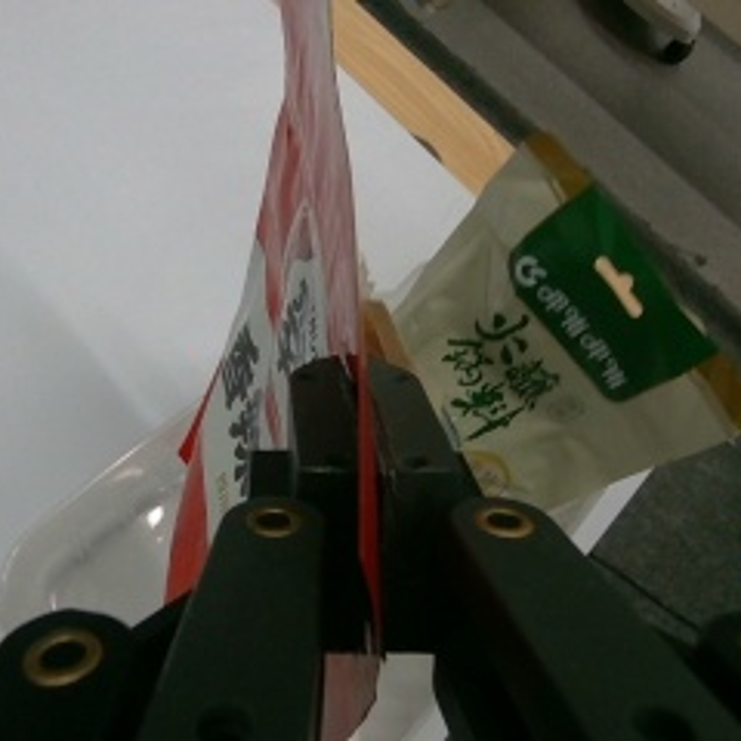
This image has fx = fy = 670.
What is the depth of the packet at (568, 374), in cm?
26.9
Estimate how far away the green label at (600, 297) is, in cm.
24.2
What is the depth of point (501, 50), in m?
1.511
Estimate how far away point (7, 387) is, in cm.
32.9
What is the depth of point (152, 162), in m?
0.407
